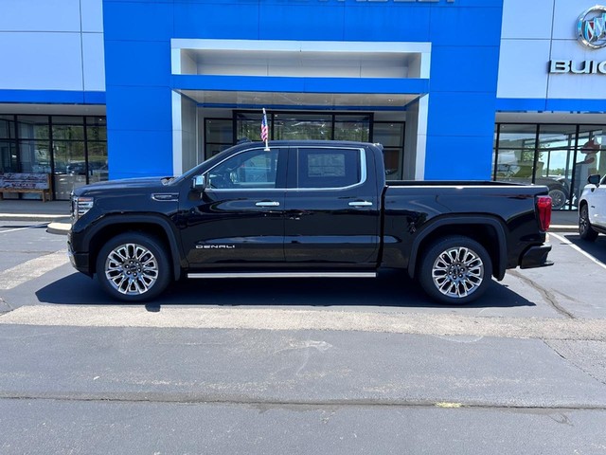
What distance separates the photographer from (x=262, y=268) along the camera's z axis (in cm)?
565

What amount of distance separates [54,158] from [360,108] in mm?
11742

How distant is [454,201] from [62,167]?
16377mm

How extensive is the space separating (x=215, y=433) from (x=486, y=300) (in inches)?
166

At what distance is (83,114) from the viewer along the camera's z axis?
1664cm

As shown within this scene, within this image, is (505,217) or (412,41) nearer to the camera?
(505,217)

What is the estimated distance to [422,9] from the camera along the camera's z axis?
12.8 metres

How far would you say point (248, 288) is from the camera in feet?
20.6

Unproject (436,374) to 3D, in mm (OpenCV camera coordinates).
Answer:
(1124, 1235, 3777)

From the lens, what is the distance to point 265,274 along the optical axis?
5.62m

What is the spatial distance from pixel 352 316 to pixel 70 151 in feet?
51.5

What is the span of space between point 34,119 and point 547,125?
747 inches

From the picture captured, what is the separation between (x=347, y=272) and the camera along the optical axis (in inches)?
225

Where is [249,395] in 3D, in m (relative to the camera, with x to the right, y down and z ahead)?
(-0.41, 1.27, 3.41)

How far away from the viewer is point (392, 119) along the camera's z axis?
53.7ft

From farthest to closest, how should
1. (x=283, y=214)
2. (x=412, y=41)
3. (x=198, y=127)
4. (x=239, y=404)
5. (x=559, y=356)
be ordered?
(x=198, y=127)
(x=412, y=41)
(x=283, y=214)
(x=559, y=356)
(x=239, y=404)

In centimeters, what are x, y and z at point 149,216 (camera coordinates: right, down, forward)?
(-185, -13, 541)

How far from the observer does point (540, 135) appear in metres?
16.2

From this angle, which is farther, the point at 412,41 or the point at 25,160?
the point at 25,160

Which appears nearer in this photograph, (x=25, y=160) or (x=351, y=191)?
(x=351, y=191)

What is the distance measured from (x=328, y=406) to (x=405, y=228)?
9.24ft

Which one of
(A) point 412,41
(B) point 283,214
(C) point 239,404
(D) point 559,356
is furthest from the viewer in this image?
(A) point 412,41

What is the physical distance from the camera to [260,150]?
18.4 feet
